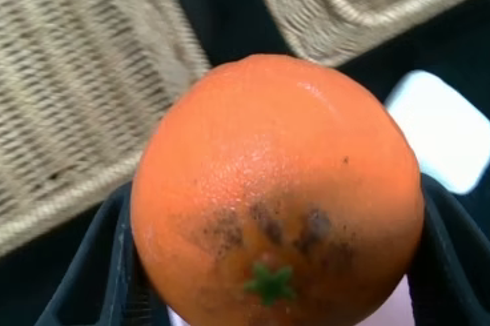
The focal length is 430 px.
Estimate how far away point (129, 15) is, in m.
0.262
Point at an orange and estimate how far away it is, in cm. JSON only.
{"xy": [277, 201], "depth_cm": 7.9}
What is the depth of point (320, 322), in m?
0.089
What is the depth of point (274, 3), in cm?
29.3
